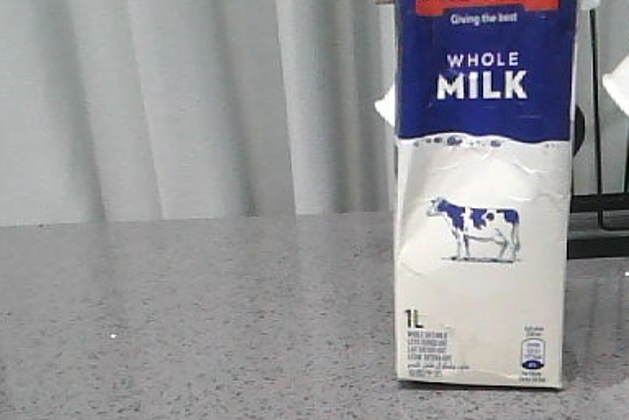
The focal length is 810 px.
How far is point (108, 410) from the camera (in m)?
0.370
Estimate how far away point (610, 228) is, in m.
0.575
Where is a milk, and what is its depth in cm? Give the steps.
Pixel: (485, 35)
Edges: (398, 178), (569, 178)
Span in the image = 569 - 398 = 171 px
Real span: about 6.9 cm
Distance = focal length * real span / span in the image = 810 * 6.9 / 171 = 32.7 cm
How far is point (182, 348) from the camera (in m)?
0.435
